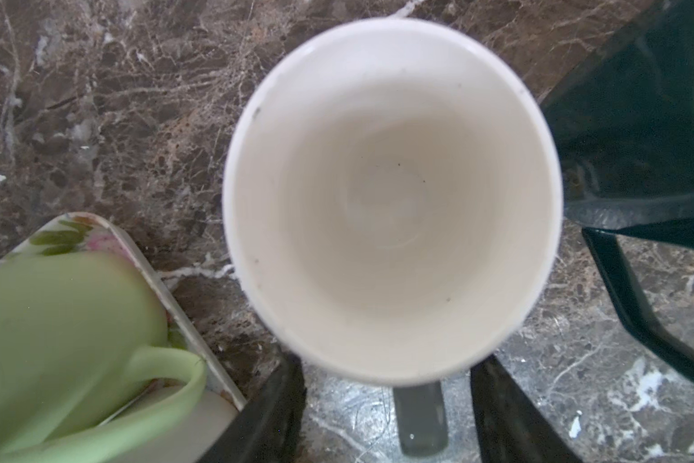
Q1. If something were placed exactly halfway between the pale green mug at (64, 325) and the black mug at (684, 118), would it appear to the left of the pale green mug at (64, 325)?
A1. no

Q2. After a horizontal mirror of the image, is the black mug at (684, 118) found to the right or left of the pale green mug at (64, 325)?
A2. left

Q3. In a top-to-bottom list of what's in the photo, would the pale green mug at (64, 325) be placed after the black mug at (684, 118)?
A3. yes

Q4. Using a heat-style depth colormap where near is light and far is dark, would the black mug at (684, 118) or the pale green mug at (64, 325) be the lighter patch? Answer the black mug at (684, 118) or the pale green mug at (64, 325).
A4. the black mug

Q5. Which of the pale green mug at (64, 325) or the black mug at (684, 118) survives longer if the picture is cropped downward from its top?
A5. the pale green mug

